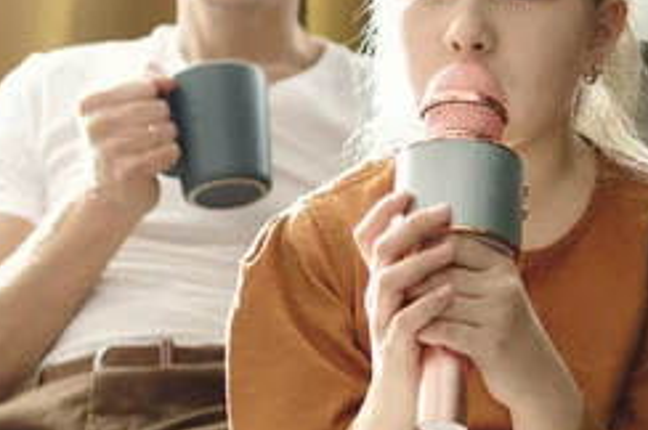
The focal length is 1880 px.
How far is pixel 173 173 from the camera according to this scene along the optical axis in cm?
177

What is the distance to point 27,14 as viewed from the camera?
2807 millimetres

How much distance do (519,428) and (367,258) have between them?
0.55ft

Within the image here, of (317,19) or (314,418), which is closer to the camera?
(314,418)

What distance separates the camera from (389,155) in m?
1.48

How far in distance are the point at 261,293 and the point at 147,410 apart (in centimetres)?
51

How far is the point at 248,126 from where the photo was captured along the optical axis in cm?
170

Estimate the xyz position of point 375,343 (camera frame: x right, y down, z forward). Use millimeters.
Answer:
(32, 80, 1176)

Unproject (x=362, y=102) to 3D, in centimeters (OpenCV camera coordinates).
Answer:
(4, -13, 212)

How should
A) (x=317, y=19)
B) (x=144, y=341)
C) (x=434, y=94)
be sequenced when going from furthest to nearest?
(x=317, y=19), (x=144, y=341), (x=434, y=94)

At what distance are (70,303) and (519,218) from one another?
3.12ft

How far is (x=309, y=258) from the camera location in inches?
54.1

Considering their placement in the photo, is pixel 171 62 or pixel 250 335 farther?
pixel 171 62

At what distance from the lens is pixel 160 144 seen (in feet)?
5.82

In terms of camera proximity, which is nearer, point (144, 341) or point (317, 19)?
point (144, 341)

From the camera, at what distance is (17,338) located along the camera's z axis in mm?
1942

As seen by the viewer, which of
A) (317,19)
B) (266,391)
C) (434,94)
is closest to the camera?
(434,94)

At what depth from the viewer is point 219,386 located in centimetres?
188

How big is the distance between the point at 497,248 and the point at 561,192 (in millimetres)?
302

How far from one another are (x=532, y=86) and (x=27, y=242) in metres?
0.81

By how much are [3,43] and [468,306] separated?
1834 mm

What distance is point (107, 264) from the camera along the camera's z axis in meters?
1.96

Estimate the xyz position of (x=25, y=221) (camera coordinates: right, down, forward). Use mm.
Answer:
(-324, 7, 2088)
